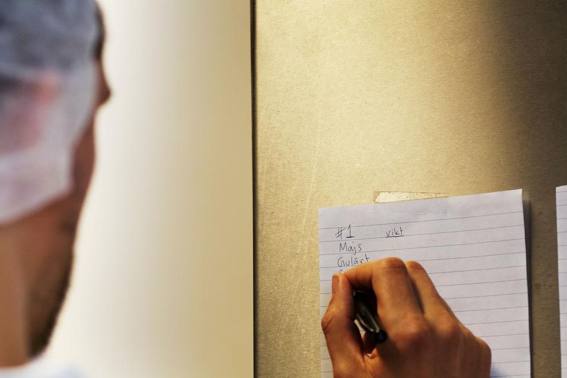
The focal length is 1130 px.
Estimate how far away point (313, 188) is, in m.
0.85
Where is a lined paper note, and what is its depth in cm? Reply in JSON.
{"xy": [471, 292], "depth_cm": 78.5}
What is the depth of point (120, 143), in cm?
78.8
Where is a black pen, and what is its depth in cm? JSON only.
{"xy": [368, 316], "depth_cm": 78.2}
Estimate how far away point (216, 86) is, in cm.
85.3
